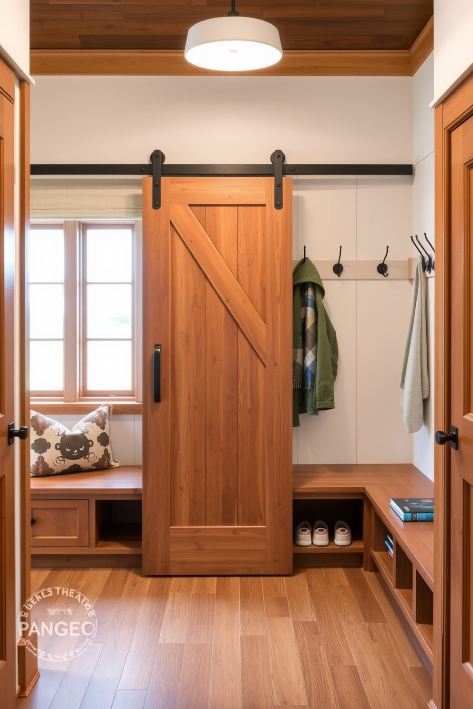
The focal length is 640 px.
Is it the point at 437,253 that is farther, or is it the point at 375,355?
the point at 375,355

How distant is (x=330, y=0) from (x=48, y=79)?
166 cm

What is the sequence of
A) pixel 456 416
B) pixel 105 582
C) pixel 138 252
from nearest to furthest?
pixel 456 416 < pixel 105 582 < pixel 138 252

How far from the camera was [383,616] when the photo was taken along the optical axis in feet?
9.39

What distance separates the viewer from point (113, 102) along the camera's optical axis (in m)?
3.69

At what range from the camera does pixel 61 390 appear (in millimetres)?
3943

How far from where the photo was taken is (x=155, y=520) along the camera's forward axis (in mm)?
3314

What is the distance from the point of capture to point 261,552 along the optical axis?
333 centimetres

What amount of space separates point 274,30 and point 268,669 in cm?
245

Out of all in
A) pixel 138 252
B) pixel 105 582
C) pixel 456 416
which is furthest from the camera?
pixel 138 252

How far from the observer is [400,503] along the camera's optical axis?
2969 millimetres

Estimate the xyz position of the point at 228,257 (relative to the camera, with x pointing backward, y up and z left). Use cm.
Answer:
(-330, 50, 4)

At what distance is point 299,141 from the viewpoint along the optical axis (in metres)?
3.71

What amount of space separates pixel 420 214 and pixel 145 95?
67.5 inches

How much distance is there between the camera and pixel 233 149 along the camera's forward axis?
369cm

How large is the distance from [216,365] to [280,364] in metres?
0.33

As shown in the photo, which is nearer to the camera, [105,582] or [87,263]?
[105,582]

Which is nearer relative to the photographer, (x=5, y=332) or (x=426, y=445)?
(x=5, y=332)

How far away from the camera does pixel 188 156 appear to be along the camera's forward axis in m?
3.69

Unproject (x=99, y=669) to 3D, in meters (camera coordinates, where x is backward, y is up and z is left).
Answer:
(-2.42, -1.19, 0.52)

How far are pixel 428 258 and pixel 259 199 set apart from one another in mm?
976

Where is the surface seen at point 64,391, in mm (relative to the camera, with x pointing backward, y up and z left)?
(-3895, -227, 1047)

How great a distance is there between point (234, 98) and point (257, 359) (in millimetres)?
1544
